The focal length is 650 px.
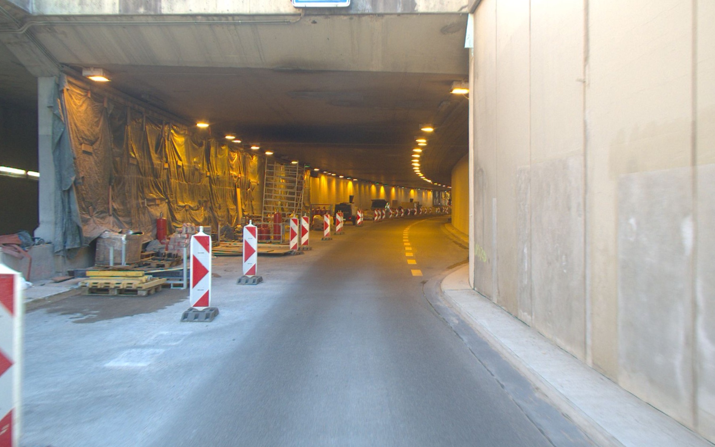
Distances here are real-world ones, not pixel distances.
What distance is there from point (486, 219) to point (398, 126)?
13354 mm

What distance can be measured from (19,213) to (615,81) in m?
20.7

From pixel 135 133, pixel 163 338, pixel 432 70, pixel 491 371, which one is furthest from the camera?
pixel 135 133

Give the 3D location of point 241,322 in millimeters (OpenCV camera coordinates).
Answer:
(-1652, 1345, 9236)

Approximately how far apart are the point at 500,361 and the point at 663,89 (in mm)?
3303

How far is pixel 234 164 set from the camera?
31.3 m

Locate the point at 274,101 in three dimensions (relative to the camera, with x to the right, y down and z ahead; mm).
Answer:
(-2432, -3392, 18832)

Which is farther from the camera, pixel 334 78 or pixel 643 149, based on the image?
pixel 334 78

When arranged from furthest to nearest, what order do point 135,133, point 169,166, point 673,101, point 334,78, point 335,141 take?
point 335,141, point 169,166, point 135,133, point 334,78, point 673,101

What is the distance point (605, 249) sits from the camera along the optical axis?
595 cm

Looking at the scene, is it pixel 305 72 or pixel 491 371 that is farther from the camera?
pixel 305 72

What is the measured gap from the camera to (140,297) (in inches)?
450

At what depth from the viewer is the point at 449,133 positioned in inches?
1029

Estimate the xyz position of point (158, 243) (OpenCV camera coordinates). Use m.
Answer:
(-6.02, 0.58, 19.50)

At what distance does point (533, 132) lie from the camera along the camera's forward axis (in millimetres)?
8293

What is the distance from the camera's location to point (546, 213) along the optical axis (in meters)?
7.77

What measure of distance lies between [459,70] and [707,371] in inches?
424

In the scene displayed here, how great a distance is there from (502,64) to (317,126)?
593 inches

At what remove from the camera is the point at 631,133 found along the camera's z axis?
5.37 meters

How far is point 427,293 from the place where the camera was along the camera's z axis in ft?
41.1

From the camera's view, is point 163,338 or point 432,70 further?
point 432,70

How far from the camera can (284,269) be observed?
16.6 m

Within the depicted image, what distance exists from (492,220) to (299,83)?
7036 mm
